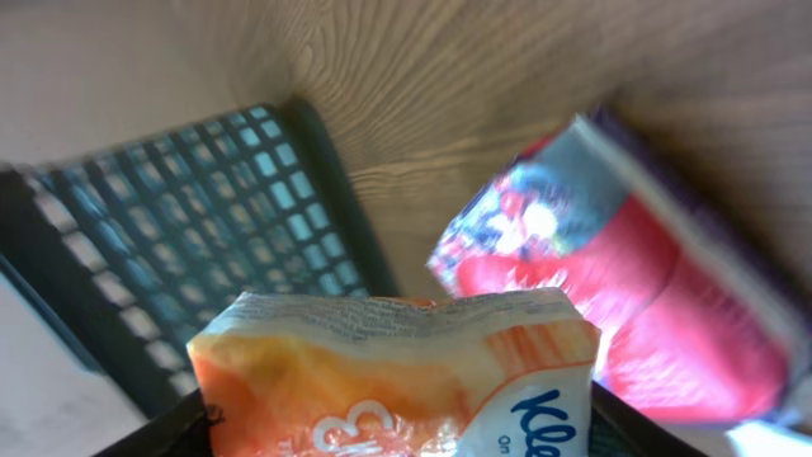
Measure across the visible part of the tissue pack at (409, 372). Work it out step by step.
Real size ≈ 6.5 cm
Opposite edges: (196, 372), (590, 372)
Apparent size = 590 - 196 = 394 px
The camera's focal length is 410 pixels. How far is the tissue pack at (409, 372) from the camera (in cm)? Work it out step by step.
Distance from the camera = focal length × real size / apparent size = 410 × 6.5 / 394 = 6.8 cm
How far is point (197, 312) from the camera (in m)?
0.370
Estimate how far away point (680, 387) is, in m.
0.146
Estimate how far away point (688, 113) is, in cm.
14.9
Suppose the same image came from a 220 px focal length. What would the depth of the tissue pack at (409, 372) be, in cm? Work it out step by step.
Distance from the camera = focal length × real size / apparent size = 220 × 6.5 / 394 = 3.6 cm
